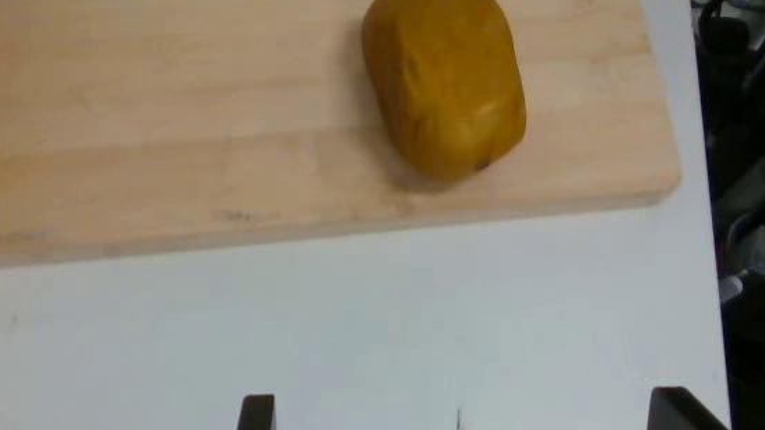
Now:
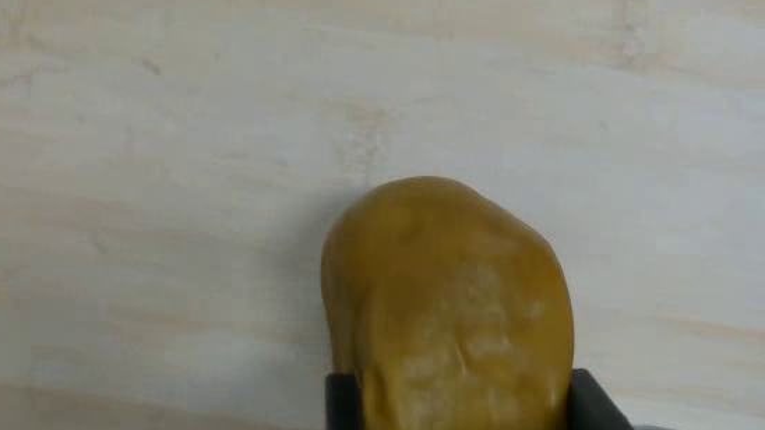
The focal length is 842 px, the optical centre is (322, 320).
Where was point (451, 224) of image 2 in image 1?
out of view
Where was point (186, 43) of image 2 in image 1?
out of view
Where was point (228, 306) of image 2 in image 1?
[251, 76]
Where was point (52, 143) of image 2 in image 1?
[120, 11]
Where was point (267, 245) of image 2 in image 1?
[264, 39]
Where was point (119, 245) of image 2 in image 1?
[176, 57]
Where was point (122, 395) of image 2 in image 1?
[203, 137]
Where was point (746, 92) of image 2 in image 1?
out of view
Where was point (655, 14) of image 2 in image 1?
out of view
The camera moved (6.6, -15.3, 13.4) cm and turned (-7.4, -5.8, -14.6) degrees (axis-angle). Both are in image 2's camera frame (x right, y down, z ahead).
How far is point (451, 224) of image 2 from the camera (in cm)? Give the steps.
In image 1: out of view, so can't triangulate
Depth ~ 18.4 cm
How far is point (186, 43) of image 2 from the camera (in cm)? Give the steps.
In image 1: out of view, so can't triangulate
Depth ~ 24.0 cm
